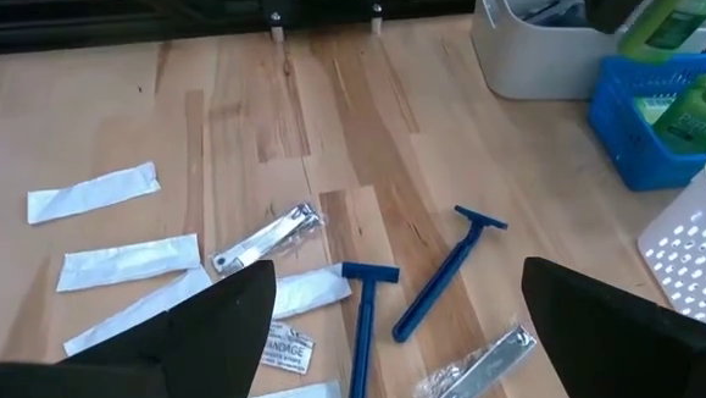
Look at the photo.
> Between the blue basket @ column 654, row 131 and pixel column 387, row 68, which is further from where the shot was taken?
pixel column 387, row 68
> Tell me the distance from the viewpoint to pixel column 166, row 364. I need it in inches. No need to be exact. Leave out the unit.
2
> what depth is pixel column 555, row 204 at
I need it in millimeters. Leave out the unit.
314
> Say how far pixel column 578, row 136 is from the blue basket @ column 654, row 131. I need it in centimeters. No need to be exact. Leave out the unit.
6
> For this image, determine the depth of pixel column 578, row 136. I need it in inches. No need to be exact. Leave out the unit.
14
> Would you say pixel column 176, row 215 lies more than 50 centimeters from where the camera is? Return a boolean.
false
